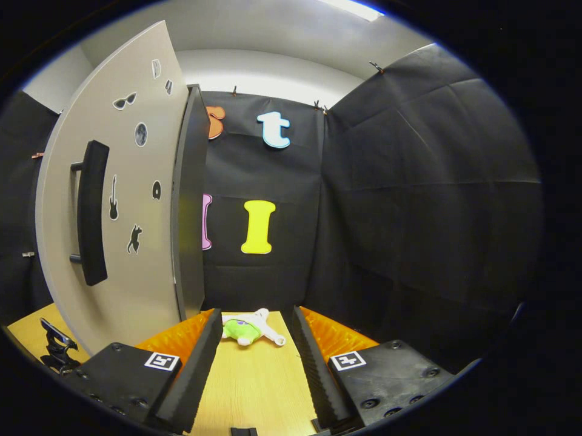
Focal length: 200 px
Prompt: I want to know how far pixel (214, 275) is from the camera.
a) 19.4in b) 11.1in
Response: a

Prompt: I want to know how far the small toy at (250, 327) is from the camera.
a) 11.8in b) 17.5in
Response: a

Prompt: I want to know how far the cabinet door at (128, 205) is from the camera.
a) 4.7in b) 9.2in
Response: a

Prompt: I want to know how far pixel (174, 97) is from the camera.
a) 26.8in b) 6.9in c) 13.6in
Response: b

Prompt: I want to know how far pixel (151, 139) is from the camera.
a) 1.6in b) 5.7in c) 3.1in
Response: b

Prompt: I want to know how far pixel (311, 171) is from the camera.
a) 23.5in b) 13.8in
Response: a

